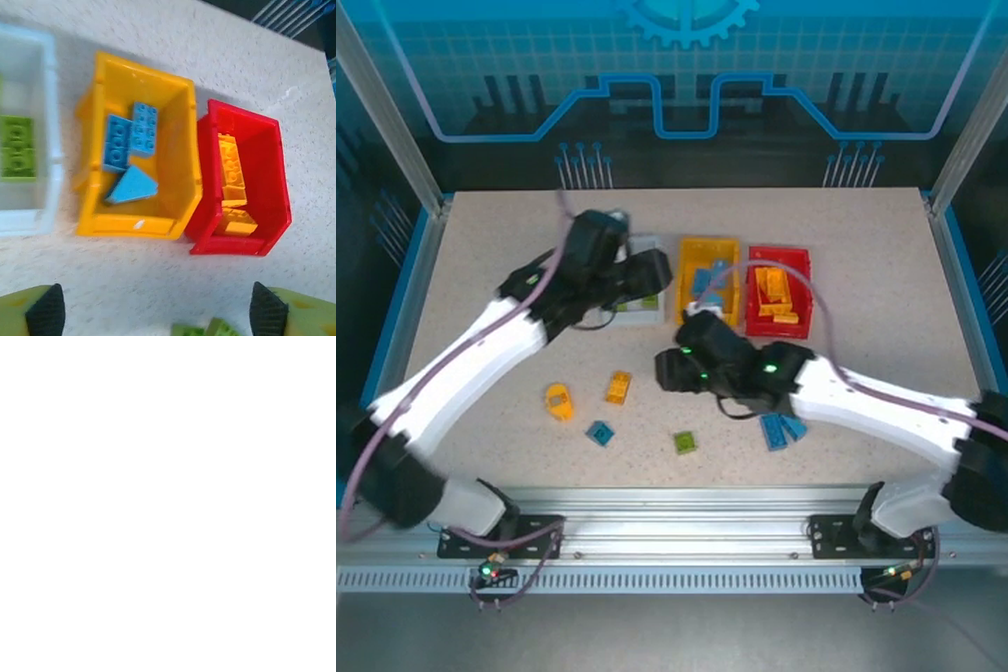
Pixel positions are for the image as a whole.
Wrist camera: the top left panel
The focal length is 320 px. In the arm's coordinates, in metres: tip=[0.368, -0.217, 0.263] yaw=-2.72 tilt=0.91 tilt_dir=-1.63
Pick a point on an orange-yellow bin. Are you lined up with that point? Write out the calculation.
Orange-yellow bin: at (90, 154)
Spot straight below the gripper: (24, 290)
Gap right in the image ≈ 0.032 m
Gap up in the image ≈ 0.120 m
Image right, in the arm's axes = (cos(yaw), sin(yaw)) = (cos(-2.72), sin(-2.72)) = (-0.912, -0.409)
Image up, in the arm's axes = (-sin(yaw), cos(yaw)) = (0.409, -0.912)
Move = gap right * image right + gap up * image up = 0.032 * (-0.912, -0.409) + 0.120 * (0.409, -0.912) = (0.020, -0.123) m
Goal = tip + move = (0.368, -0.217) + (0.020, -0.123) = (0.388, -0.340) m
Distance to move = sqrt(0.020^2 + (-0.123)^2) = 0.125 m
Lined up (within 0.02 m)? 0.125 >= 0.02, so no
